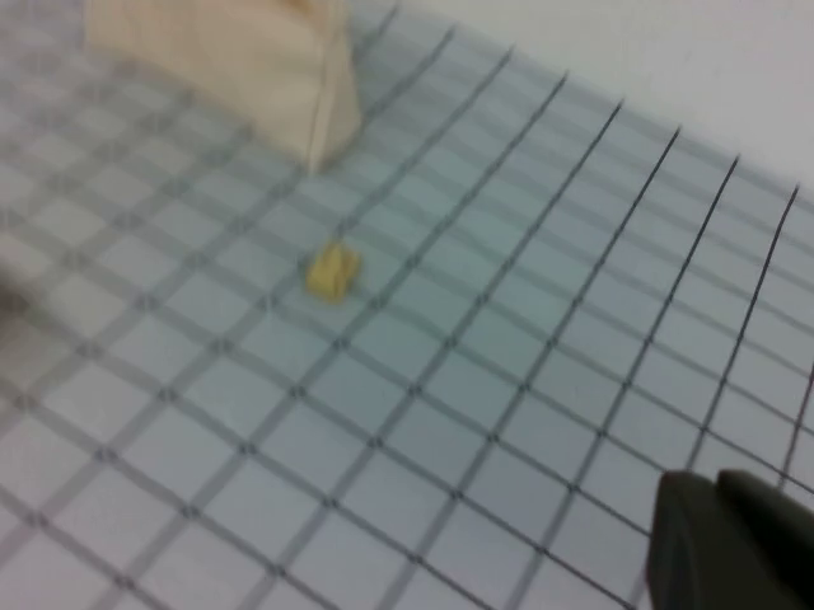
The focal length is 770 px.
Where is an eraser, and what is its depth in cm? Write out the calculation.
Location: (333, 272)
Edge pixels: (314, 258), (351, 285)
Apparent size = √((351 - 314)² + (285 - 258)²) = 46 px
True size ≈ 2.6 cm
Depth = focal length × true size / apparent size = 770 × 2.6 / 46 = 43.5 cm
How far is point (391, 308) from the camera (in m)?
0.43
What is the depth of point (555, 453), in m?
0.40
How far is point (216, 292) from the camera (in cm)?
41.1
